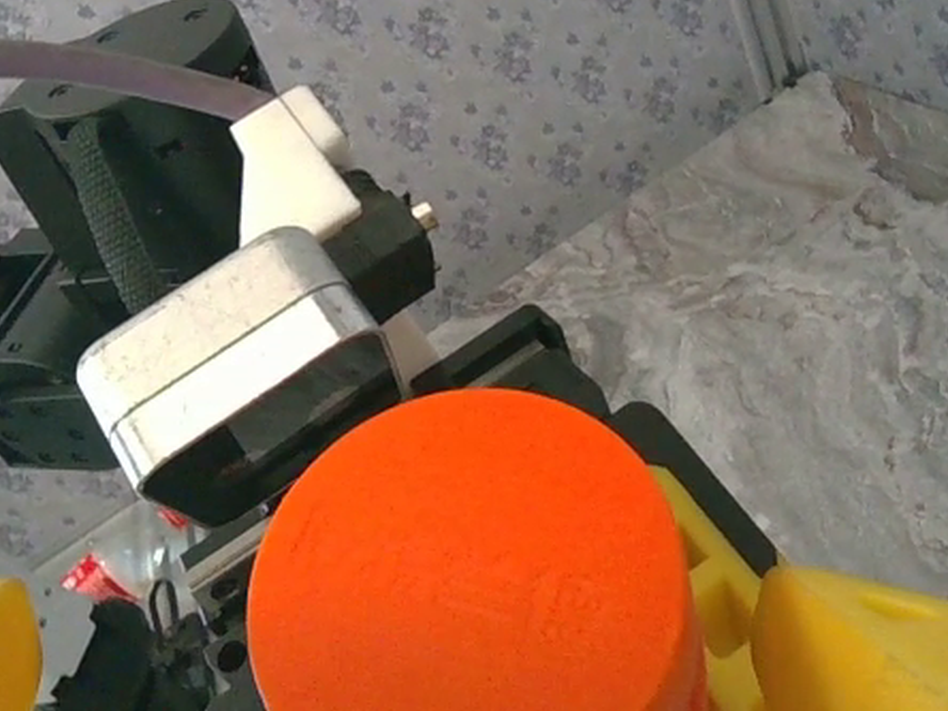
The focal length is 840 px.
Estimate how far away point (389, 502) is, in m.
0.096
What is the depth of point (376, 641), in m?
0.087
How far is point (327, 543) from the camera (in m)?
0.095
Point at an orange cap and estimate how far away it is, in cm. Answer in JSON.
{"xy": [472, 626], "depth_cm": 8.5}
